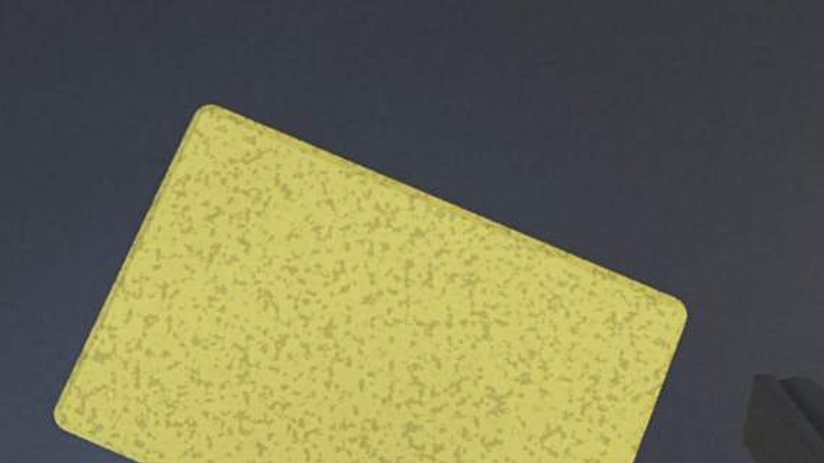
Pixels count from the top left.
I need to move sideways to line up with the spot at x=802, y=5, and the move is 4 in right.
The side offset from the fingertips to the spot at x=7, y=356 works out to 3 in left.
Along where the gripper points, the separation between its tips and the sponge is 1 in.
The lateral offset of the spot at x=637, y=399 from the gripper fingertips is 2 in right.
The forward offset of the spot at x=7, y=356 from the gripper's fingertips along the approach axis is 2 in.
